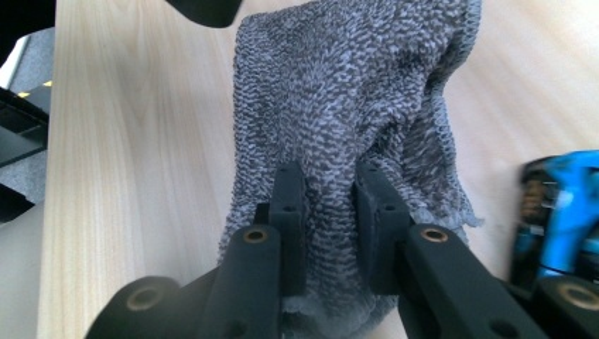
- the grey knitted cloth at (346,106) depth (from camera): 0.08 metres.
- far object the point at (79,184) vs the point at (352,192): The point at (79,184).
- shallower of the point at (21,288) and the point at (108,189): The point at (108,189).
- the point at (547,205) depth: 0.12 metres.
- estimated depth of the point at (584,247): 0.11 metres.
